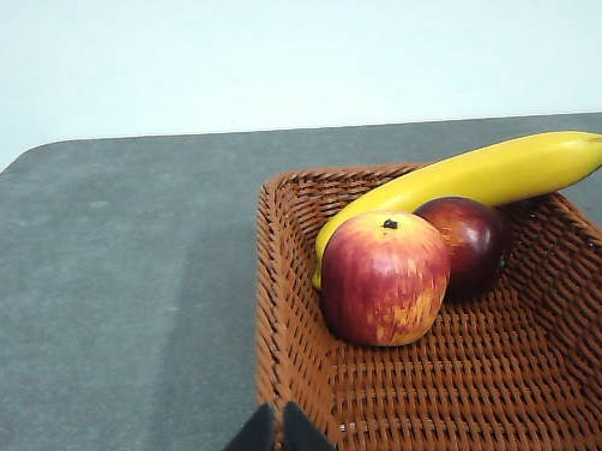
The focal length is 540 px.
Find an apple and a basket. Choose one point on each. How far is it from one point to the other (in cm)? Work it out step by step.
Apple: at (385, 266), depth: about 27.6 cm
Basket: at (505, 425), depth: about 26.5 cm
Offset in the image plane: about 9.5 cm
Depth offset = 27.6 - 26.5 = 1.1 cm
Distance = sqrt(offset in the image plane^2 + depth offset^2) = sqrt(9.5^2 + 1.1^2) = 9.6 cm
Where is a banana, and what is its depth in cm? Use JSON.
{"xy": [511, 170], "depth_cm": 33.9}
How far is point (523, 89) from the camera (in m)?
0.687
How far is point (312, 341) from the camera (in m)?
0.291
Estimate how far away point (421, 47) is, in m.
0.652
